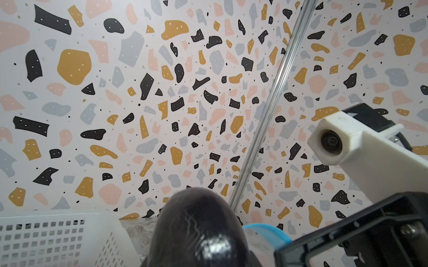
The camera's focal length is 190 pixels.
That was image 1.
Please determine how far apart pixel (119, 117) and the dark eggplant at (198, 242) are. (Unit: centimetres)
45.4 cm
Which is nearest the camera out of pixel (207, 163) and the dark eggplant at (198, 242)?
the dark eggplant at (198, 242)
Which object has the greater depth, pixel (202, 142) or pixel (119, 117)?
pixel (202, 142)
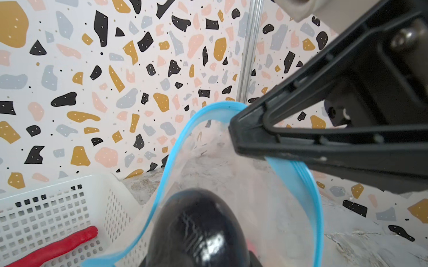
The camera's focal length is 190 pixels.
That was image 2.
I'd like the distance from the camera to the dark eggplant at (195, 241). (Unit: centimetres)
6.1 cm
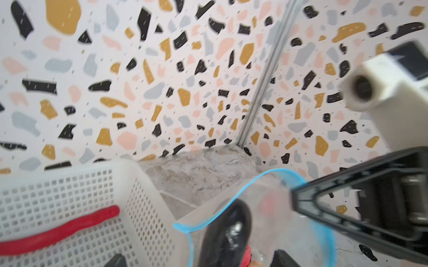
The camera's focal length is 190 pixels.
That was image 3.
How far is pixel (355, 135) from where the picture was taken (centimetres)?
60.8 cm
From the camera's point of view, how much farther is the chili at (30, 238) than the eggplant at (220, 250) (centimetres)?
10.8 cm
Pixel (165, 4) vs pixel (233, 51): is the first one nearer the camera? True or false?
true
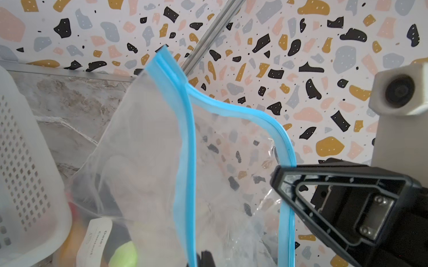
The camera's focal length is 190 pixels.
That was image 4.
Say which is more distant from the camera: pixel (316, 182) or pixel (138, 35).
pixel (138, 35)
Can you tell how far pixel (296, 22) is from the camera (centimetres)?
59.3 cm
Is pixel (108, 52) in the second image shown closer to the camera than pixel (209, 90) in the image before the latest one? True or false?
true
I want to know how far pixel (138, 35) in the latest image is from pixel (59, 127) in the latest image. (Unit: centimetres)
30.9 cm
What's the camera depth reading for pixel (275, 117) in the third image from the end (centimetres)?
9.1 cm
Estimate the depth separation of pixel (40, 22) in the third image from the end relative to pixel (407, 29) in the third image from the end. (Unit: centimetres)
26.6 cm
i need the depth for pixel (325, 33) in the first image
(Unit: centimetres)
72.5 cm
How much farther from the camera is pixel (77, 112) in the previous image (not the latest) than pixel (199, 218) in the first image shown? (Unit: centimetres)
35.9 cm
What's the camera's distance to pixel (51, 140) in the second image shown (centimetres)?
39.4 cm
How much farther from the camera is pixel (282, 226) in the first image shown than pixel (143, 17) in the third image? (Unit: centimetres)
24.3 cm
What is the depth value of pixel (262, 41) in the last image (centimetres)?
64.0 cm
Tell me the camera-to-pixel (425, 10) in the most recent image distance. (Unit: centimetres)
48.5 cm
